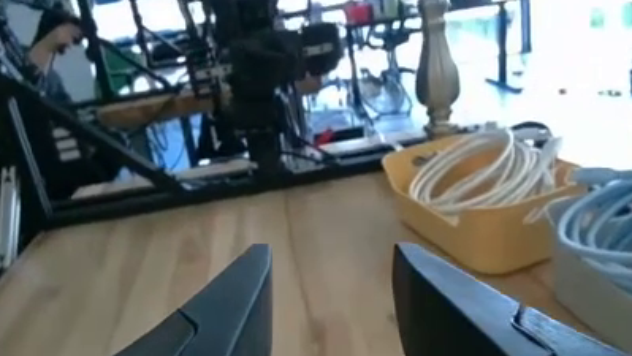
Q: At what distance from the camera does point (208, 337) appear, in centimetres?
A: 6.6 cm
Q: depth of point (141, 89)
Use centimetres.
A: 209.8 cm
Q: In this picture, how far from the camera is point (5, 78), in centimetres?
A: 69.5 cm
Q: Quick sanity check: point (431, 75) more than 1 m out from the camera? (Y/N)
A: N
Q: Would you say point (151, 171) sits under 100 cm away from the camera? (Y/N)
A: Y
